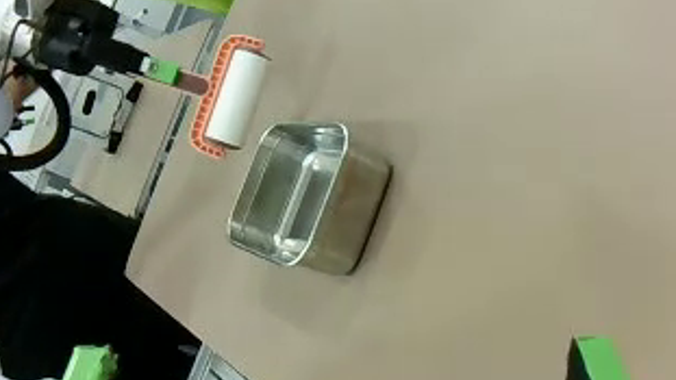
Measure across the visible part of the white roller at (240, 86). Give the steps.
Real size ≈ 10.3 cm
Opposite edges: (221, 144), (252, 52)
Size in the image = sqrt((252 - 221)^2 + (144 - 52)^2) = 97 px
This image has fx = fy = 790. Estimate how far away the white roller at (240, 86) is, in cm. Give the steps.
Distance from the camera = focal length * real size / size in the image = 790 * 10.3 / 97 = 83.9 cm
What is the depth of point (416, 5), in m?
0.758
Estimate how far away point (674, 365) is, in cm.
37.5
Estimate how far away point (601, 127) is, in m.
0.491
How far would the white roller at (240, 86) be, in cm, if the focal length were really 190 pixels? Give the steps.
Distance from the camera = focal length * real size / size in the image = 190 * 10.3 / 97 = 20.2 cm
